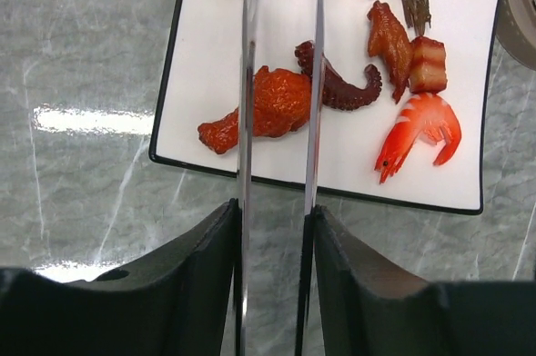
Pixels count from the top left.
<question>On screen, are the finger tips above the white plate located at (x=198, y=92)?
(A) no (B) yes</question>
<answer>A</answer>
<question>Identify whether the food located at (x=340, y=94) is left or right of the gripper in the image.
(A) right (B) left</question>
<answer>A</answer>
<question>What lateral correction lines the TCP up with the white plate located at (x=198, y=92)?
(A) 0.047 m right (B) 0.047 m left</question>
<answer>B</answer>
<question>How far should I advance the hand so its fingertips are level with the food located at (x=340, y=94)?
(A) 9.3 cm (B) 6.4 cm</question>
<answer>A</answer>
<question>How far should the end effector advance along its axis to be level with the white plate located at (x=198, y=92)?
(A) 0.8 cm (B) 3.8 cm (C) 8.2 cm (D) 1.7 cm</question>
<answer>C</answer>
